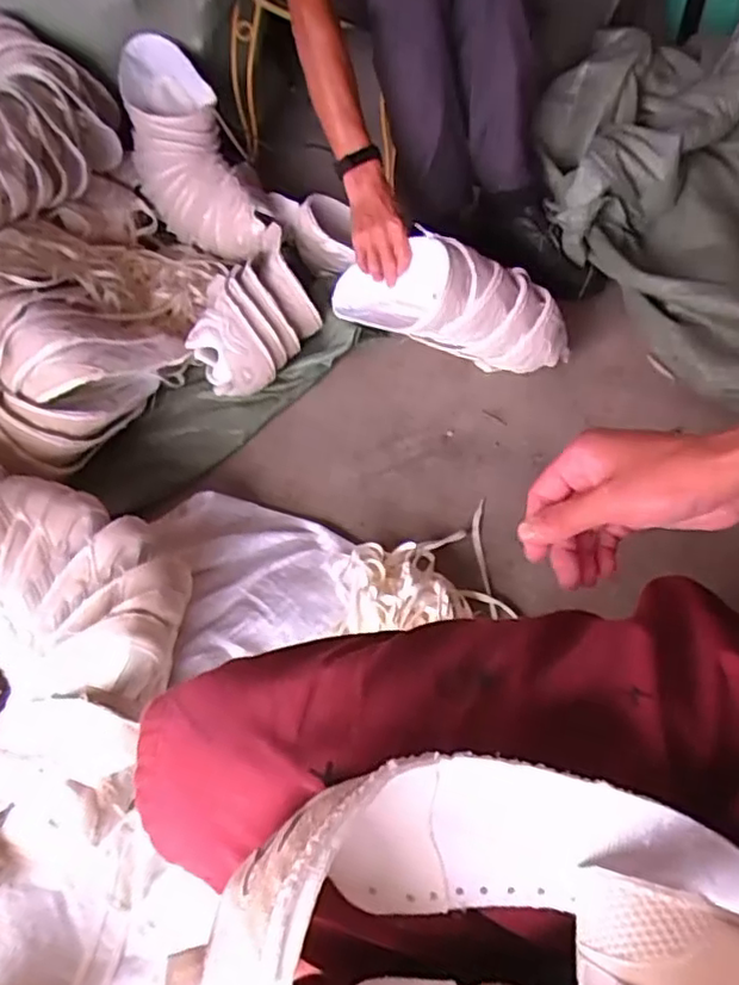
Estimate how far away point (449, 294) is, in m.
1.063
